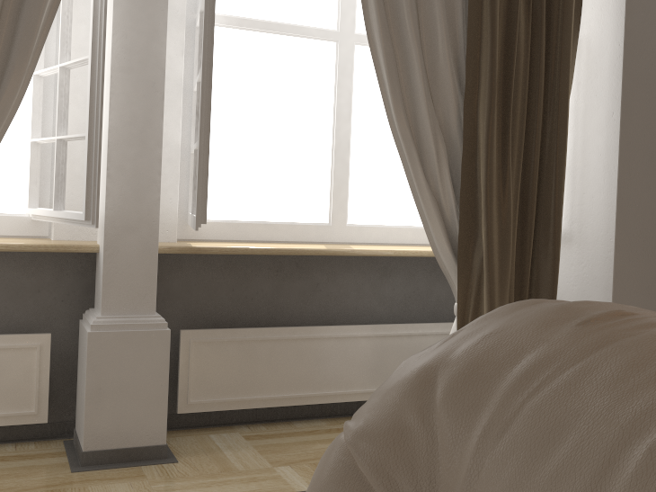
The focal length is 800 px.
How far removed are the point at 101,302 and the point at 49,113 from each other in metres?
0.88

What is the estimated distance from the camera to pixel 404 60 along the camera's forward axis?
3.04m

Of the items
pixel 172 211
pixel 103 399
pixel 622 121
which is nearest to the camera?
pixel 103 399

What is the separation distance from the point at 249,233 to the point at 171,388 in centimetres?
76

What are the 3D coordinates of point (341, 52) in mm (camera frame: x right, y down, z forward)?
(63, -930, 3797)

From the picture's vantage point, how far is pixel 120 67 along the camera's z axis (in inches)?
117

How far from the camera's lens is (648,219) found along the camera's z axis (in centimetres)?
329

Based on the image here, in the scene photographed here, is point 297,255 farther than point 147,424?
Yes

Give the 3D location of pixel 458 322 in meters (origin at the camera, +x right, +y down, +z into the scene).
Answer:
(0.51, 0.30, 3.11)

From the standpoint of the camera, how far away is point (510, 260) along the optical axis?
309cm

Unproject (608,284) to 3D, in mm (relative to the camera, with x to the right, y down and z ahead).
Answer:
(1159, 160, 3260)

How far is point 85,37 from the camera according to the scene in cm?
325

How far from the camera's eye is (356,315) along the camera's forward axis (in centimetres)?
380

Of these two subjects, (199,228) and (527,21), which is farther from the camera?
(199,228)

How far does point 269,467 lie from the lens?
9.97 ft

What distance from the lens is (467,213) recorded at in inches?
121

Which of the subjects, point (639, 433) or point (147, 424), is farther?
point (147, 424)

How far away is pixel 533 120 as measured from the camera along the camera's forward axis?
318 cm

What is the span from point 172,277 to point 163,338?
47 centimetres

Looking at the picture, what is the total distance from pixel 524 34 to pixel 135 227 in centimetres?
171

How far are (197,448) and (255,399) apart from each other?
0.37 meters

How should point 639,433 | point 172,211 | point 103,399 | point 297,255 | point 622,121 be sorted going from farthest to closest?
point 297,255, point 172,211, point 622,121, point 103,399, point 639,433

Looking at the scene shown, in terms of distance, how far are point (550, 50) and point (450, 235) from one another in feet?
2.82
